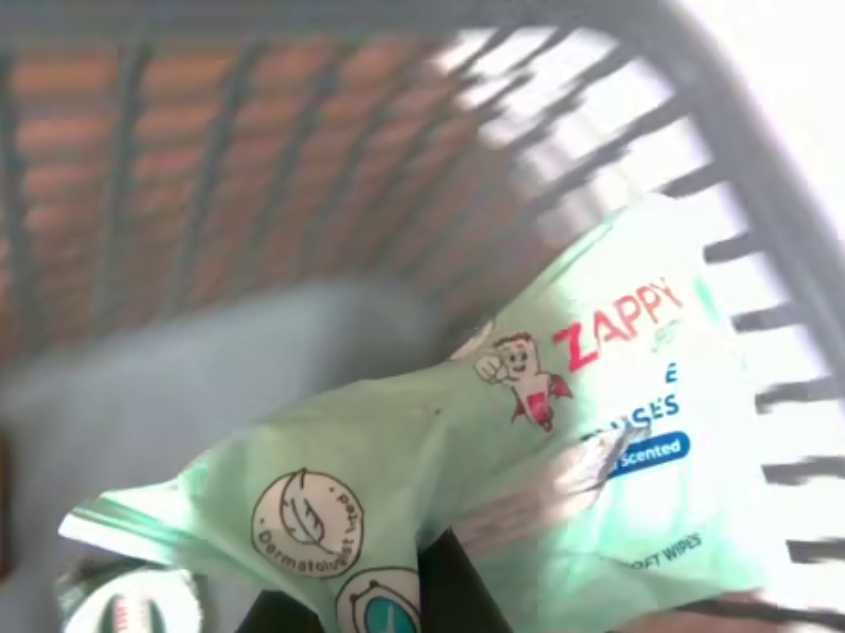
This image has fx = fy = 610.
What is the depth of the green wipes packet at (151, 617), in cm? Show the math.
Real size ~ 6.7 cm
Edges: (62, 617), (201, 617)
Size in pixels = 201 - 62 = 139 px
Distance = focal length * real size / size in pixels = 610 * 6.7 / 139 = 29.4 cm
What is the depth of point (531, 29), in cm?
26.3
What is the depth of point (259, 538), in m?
0.071
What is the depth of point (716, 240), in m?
0.294
